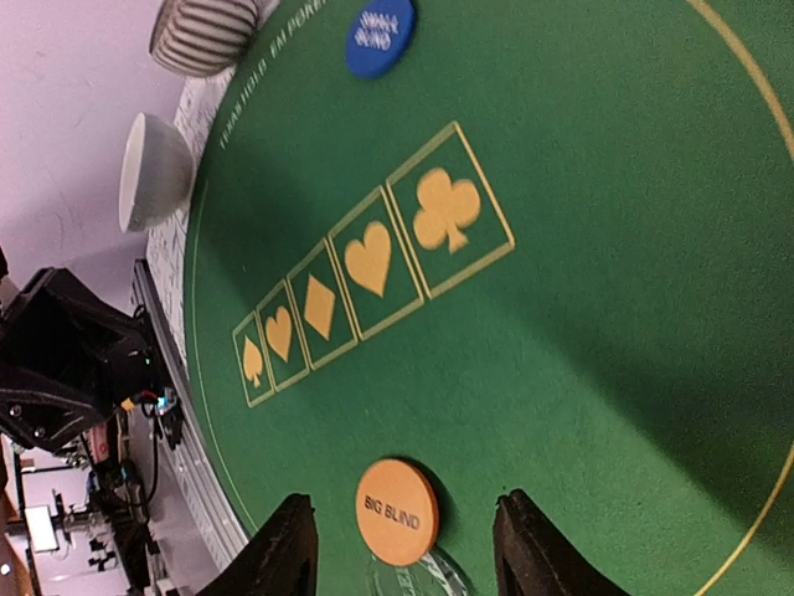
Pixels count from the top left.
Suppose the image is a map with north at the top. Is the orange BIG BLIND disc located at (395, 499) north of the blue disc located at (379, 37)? No
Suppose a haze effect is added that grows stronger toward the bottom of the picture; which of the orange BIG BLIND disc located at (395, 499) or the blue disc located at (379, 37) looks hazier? The orange BIG BLIND disc
